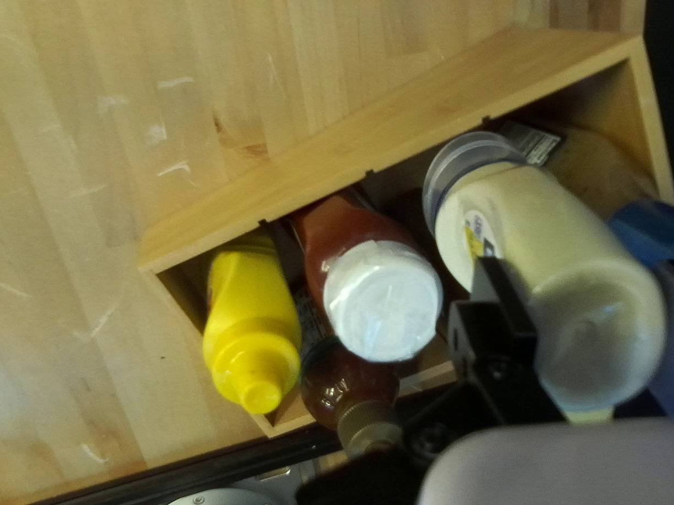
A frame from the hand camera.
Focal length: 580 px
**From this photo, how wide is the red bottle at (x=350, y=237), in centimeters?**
Looks like 5.0 cm.

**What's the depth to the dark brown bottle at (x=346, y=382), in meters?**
Close to 0.305 m.

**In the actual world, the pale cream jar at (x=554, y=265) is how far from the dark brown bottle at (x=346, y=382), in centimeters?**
The distance is about 17.8 cm.

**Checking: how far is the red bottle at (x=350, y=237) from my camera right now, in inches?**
About 10.5 in.

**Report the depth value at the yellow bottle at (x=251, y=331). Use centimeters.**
Its depth is about 26.1 cm.

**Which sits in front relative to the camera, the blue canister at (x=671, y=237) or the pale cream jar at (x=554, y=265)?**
I'd say the pale cream jar.

